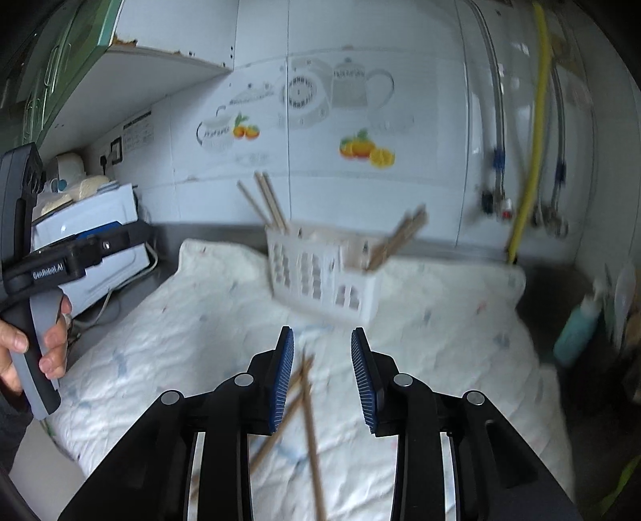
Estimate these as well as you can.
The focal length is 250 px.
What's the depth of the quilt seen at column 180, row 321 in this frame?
About 39.5 centimetres.

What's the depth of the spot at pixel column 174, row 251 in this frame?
About 62.3 centimetres.

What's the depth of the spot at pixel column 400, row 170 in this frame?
About 39.1 centimetres.

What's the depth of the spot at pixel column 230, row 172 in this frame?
About 48.1 centimetres.

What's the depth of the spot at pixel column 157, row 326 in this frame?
About 37.9 centimetres.

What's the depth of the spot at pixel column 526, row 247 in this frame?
About 36.1 centimetres.

